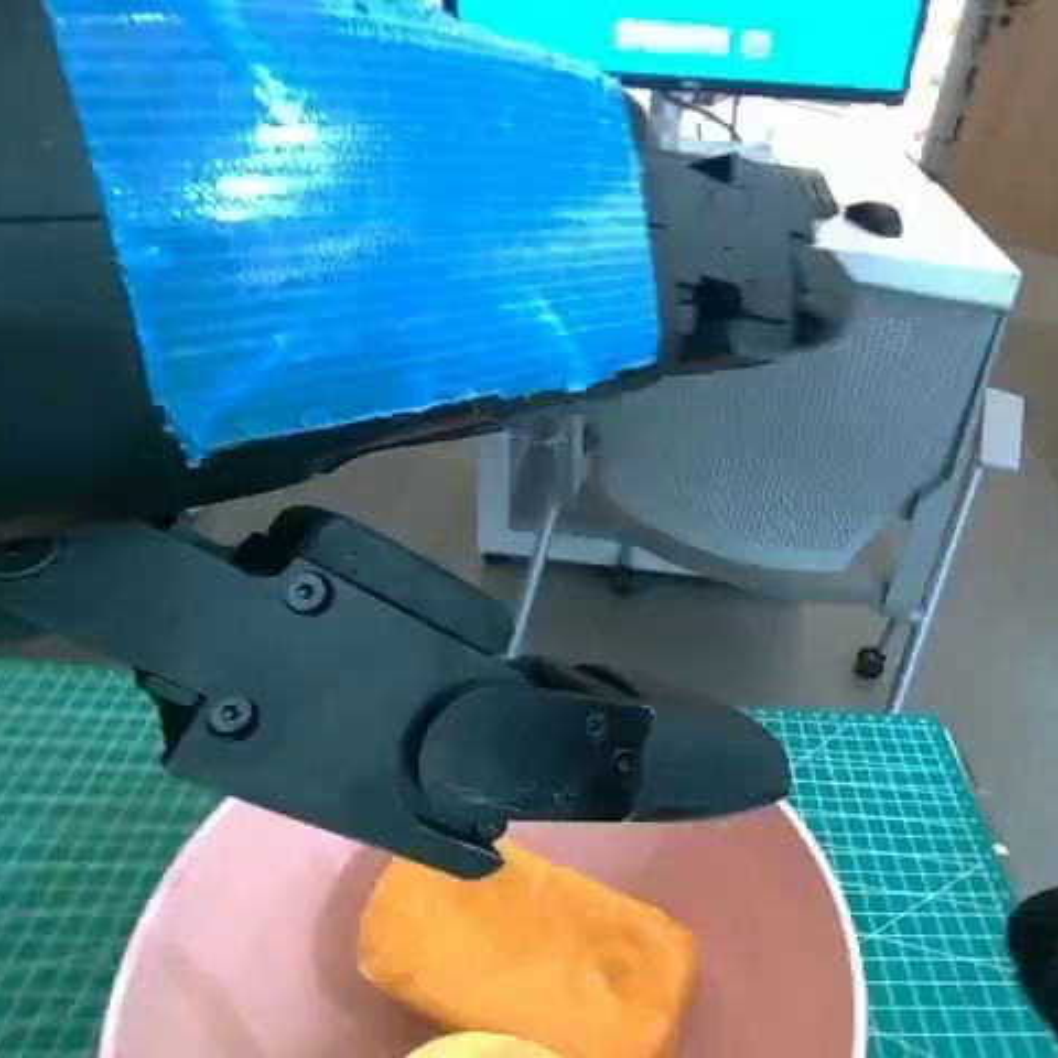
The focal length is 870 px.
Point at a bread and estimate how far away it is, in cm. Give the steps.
Pixel: (530, 955)
Endpoints: (374, 889), (680, 1025)
Apparent size = √((680 - 374)² + (1025 - 889)²) = 335 px
Real size ≈ 10.9 cm
Depth = focal length · real size / apparent size = 870 · 10.9 / 335 = 28.3 cm
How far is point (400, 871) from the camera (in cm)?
28.9
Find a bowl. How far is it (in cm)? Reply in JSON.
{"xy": [787, 929], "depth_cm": 27.2}
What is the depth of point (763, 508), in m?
1.00
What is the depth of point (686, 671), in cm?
167.4
